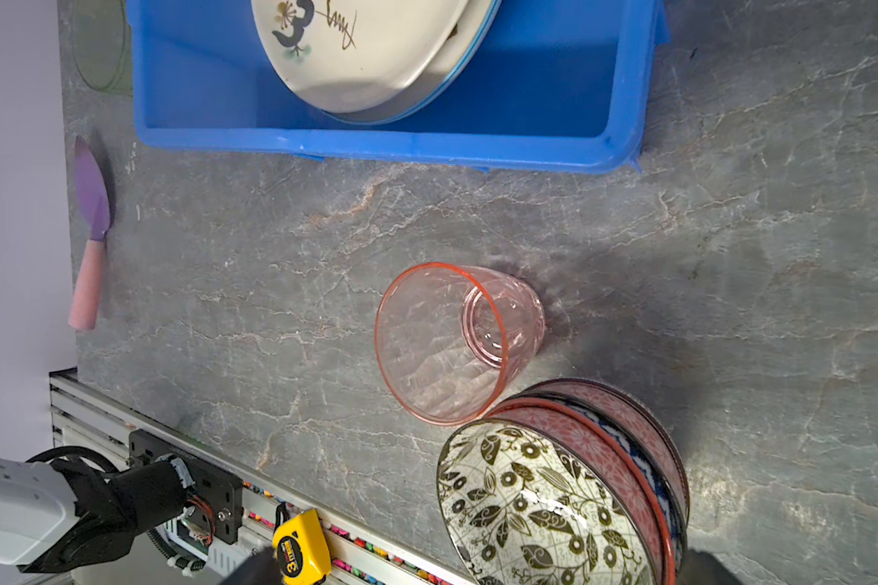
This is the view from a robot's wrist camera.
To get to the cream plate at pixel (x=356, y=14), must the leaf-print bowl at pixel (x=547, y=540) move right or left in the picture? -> Left
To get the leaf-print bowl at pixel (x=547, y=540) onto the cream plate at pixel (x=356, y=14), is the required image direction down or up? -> Up
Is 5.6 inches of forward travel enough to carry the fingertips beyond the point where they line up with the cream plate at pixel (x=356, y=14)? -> No
